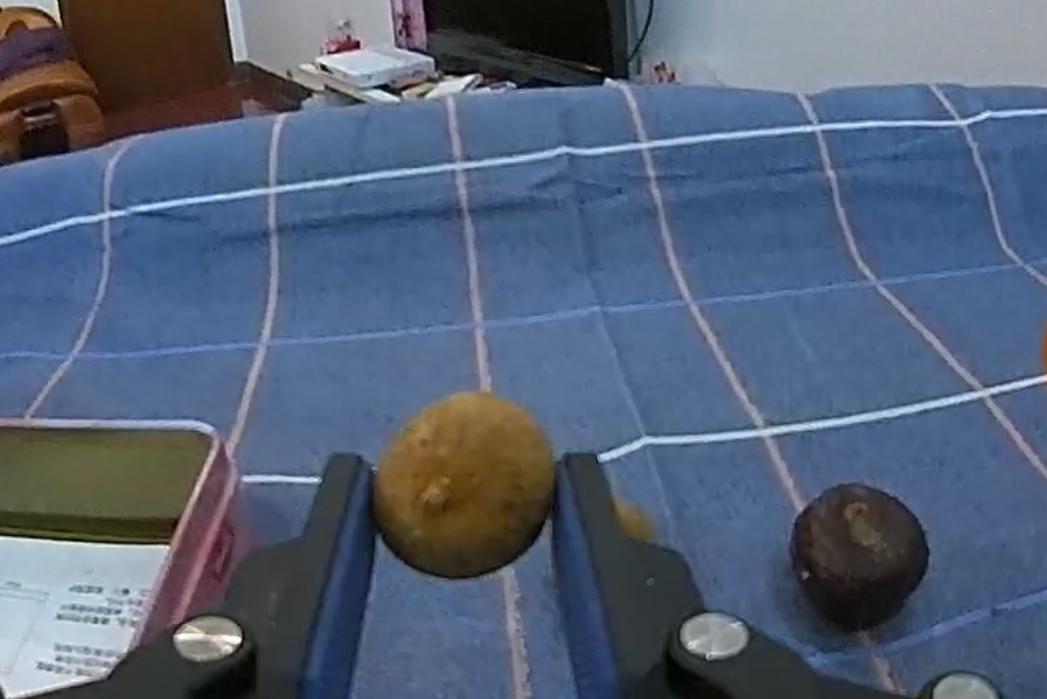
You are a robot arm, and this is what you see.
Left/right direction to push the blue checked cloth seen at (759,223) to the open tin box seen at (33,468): left.
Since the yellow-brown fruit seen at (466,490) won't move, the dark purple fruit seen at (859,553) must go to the left in the image to meet it.
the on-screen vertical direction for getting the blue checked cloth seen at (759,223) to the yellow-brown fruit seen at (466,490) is down
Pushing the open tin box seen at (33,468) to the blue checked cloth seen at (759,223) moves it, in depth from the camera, farther
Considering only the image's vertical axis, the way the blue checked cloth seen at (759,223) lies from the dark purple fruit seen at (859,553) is up.
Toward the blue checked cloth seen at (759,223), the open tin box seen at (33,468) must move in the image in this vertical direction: up.
